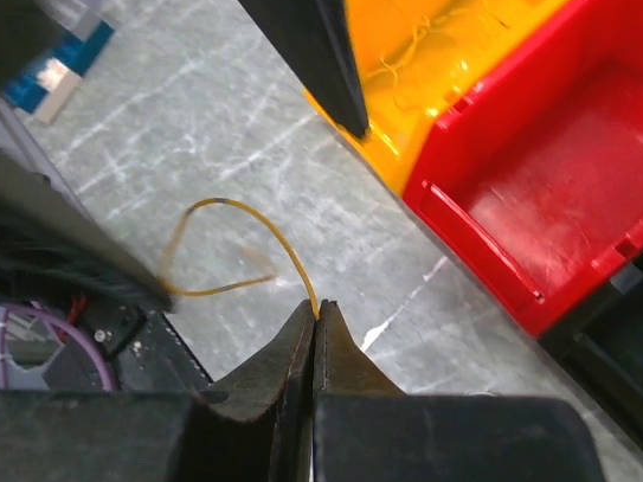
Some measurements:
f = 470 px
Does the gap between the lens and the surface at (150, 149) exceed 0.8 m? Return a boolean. false
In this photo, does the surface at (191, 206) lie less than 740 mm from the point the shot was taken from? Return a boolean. true
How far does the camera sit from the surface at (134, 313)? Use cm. The depth is 40.1 cm.
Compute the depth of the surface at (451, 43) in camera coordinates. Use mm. That's 357 mm.
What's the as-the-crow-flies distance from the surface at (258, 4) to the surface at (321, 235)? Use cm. It comes to 23.2 cm.
